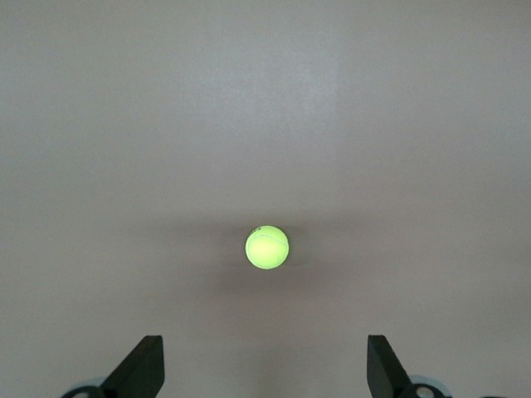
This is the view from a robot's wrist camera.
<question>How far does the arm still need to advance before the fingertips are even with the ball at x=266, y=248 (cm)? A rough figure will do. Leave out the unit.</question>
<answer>34</answer>
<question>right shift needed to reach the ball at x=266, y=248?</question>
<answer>No.</answer>
